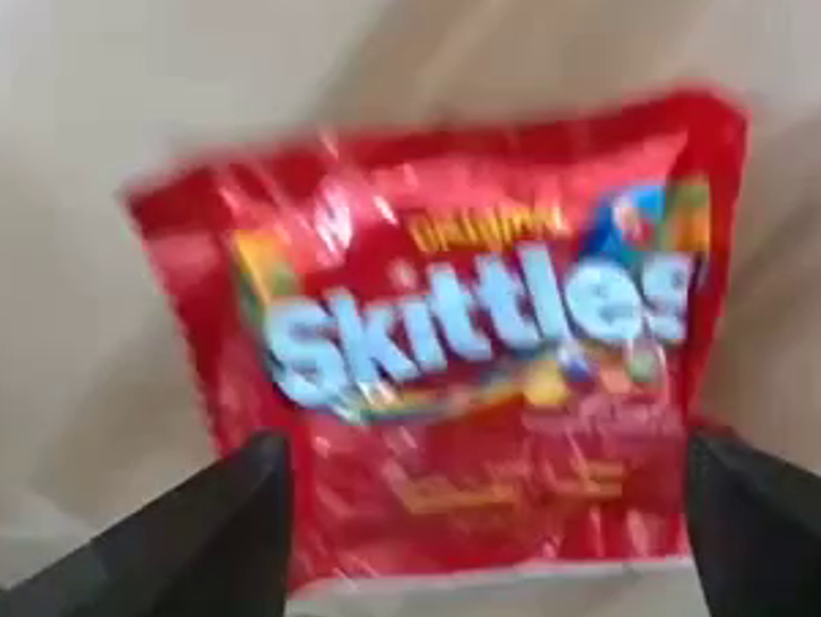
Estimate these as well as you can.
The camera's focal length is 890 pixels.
1. 120 millimeters of clearance, enough for the red packet?
yes
